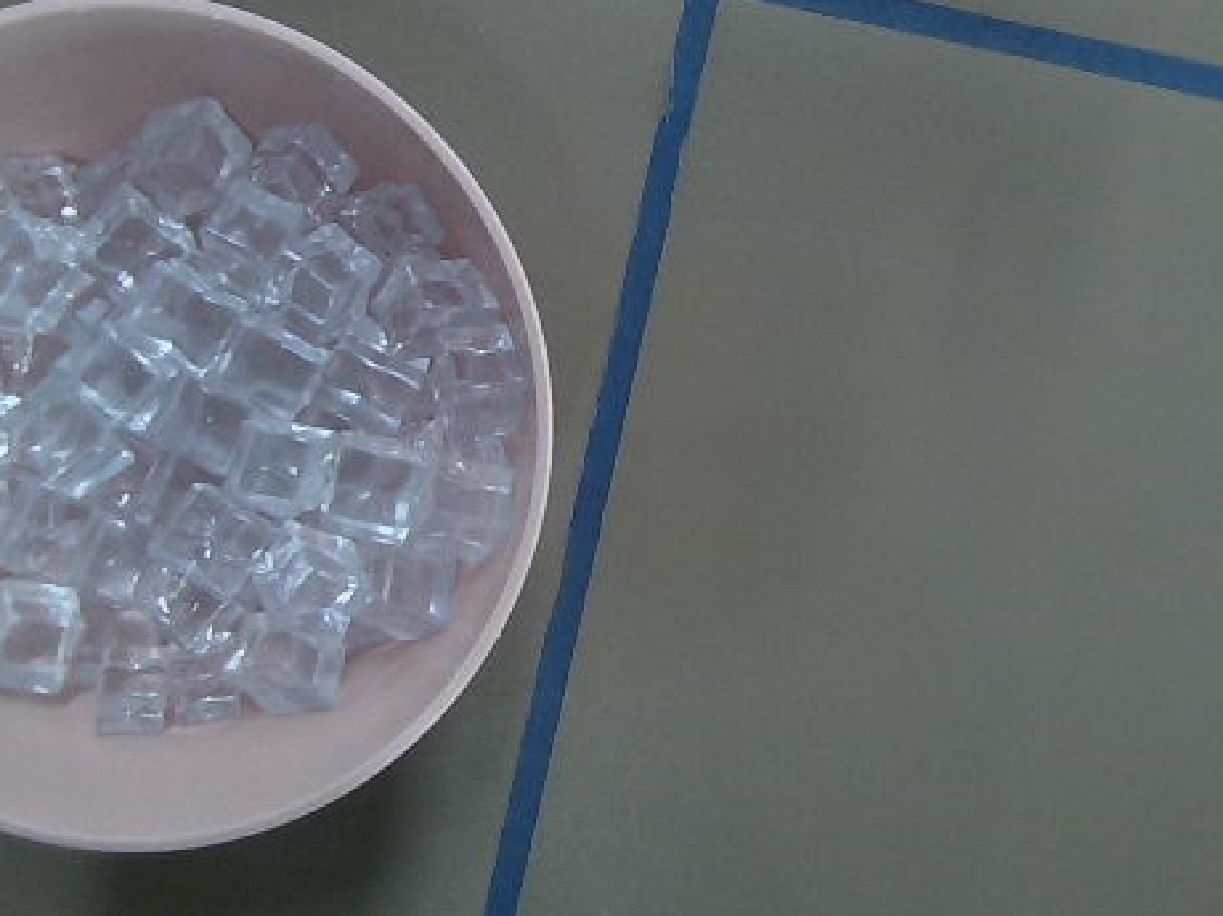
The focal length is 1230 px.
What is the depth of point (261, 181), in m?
0.334
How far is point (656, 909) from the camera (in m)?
0.388
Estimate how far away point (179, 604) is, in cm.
34.0
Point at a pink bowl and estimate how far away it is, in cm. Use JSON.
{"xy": [62, 75], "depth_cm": 31.2}
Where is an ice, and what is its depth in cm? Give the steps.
Location: (33, 627)
Edges: (25, 691), (36, 582)
Apparent size = sqrt((36 - 25)^2 + (691 - 582)^2) = 110 px
True size: about 3.0 cm
Depth = focal length * true size / apparent size = 1230 * 3.0 / 110 = 33.5 cm
